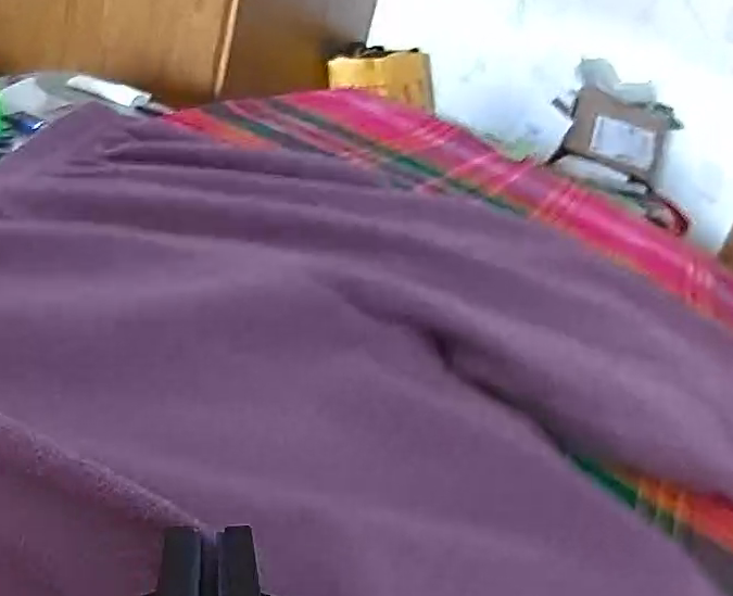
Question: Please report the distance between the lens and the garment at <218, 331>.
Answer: 22.9 centimeters

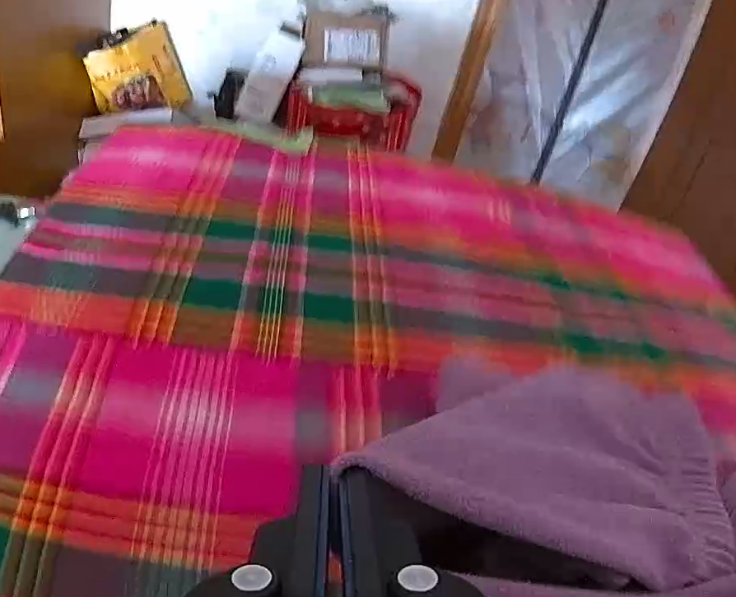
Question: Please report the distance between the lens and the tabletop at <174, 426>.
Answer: 24.2 centimeters

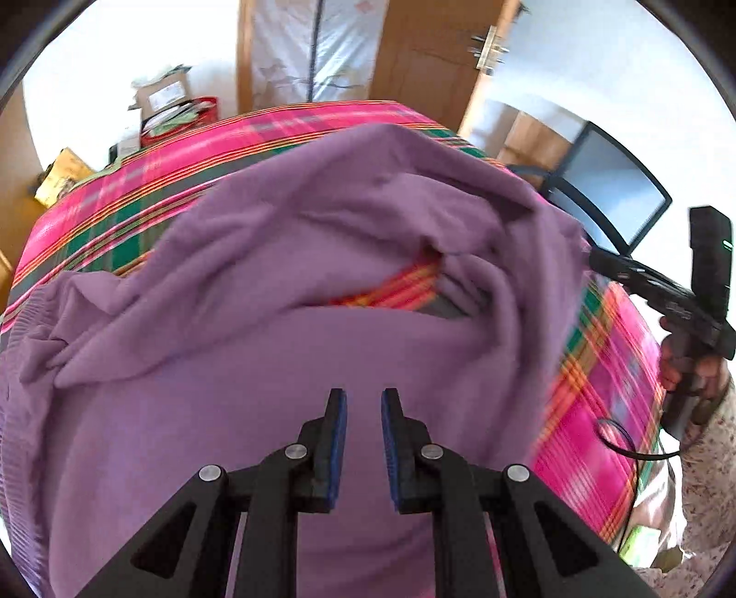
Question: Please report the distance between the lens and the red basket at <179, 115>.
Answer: 61.4 centimeters

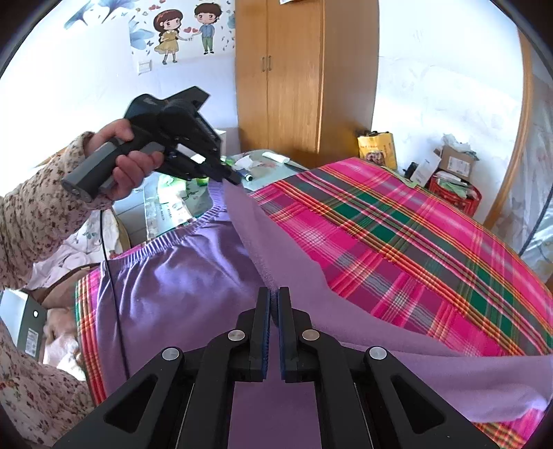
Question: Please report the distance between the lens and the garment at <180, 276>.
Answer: 24.2 centimeters

